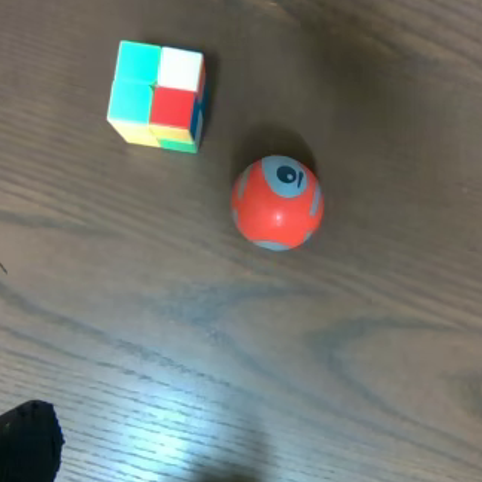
The z-distance from the camera to the colourful cube is 28.6 centimeters.
Seen from the hand camera, aiming at the colourful cube calls for a shift up.
The sideways correction needed to align the end effector with the colourful cube is 7.1 centimeters to the left.
